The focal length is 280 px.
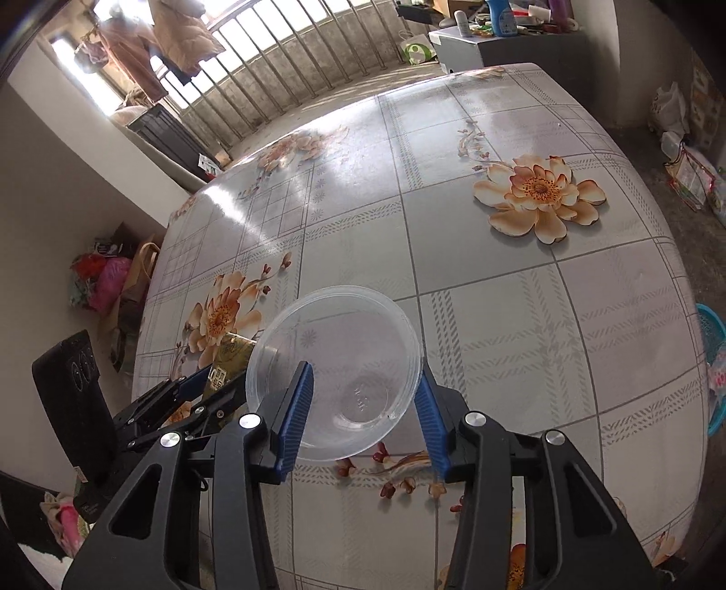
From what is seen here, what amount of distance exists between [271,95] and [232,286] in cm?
225.1

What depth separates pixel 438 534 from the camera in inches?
4.31

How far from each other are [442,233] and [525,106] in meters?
0.210

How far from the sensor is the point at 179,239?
40.9cm

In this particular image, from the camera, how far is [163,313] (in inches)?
12.97

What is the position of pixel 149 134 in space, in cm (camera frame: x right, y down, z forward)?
(-115.4, -90.9, 100.1)

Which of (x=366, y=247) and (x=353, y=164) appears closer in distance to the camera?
(x=366, y=247)

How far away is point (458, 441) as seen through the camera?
0.227 ft

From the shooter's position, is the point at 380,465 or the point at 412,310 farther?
the point at 412,310

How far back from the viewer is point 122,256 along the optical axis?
948mm

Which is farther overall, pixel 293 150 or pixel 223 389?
pixel 293 150

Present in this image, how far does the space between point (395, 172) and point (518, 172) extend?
11.3cm

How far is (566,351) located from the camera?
125 millimetres

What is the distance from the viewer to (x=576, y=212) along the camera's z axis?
151 mm

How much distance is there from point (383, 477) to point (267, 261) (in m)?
0.216

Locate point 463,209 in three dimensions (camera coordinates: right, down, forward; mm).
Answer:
(79, -69, 194)

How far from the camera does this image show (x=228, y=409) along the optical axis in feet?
0.509

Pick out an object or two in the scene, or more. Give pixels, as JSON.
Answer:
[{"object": "clear plastic bowl", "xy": [336, 367]}]
